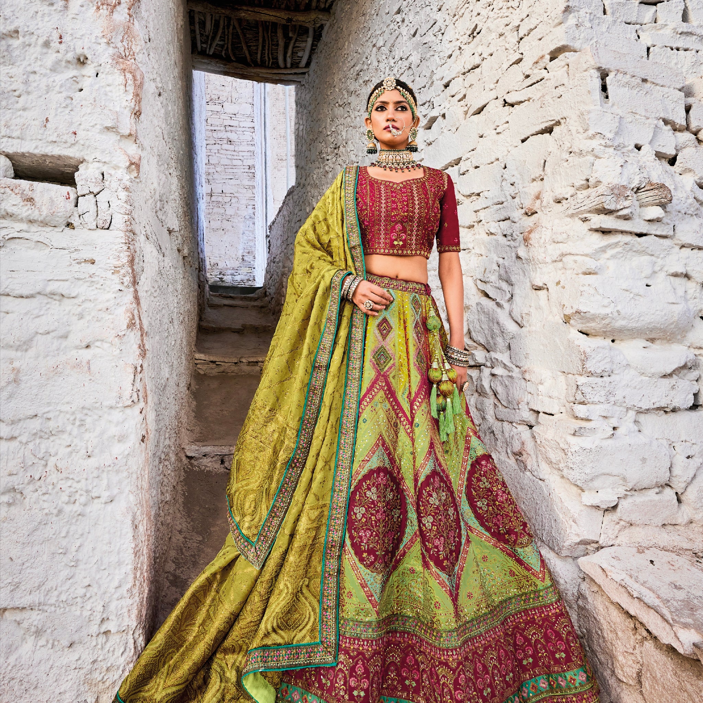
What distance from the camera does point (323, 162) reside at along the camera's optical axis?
14.4ft

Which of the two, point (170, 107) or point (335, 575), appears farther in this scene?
point (170, 107)

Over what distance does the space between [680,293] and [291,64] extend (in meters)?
4.56

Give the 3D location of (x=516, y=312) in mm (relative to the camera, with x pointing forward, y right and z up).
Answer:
(1874, 614, 143)

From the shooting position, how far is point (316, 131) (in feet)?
15.3

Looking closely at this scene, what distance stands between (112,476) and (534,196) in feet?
5.40

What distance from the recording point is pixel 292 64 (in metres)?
4.96

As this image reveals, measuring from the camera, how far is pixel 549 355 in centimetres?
172

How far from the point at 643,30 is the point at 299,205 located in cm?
389

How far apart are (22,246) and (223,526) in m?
1.44

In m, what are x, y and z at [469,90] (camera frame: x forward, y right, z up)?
(2.20, 0.52, 1.14)

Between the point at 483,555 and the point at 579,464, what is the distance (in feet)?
1.36

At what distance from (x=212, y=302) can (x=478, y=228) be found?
166 inches

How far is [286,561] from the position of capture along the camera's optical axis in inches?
56.0

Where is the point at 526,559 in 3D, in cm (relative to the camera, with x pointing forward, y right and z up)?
(150, 52, -62)

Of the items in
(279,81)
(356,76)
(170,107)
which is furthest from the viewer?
(279,81)

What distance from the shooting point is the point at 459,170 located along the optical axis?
2285 millimetres

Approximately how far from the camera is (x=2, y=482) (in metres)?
1.33

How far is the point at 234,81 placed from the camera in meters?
9.16

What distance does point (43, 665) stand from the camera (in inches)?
53.8

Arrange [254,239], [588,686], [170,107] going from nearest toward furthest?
[588,686] → [170,107] → [254,239]

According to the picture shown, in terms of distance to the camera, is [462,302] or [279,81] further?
[279,81]
